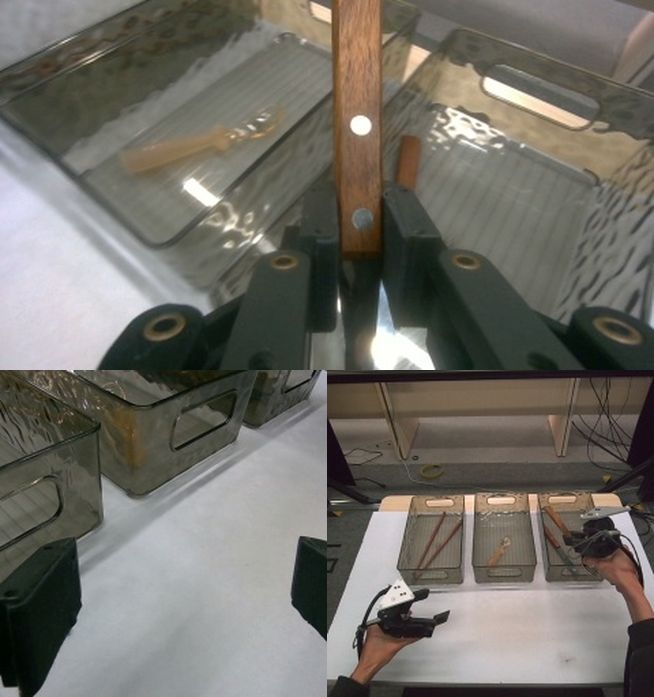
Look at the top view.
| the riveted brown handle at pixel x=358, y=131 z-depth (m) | 0.084 |
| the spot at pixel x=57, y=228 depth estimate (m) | 0.238 |
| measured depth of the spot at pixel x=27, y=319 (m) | 0.204 |
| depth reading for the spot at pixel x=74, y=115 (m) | 0.236 |
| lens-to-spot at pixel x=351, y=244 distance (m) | 0.084 |
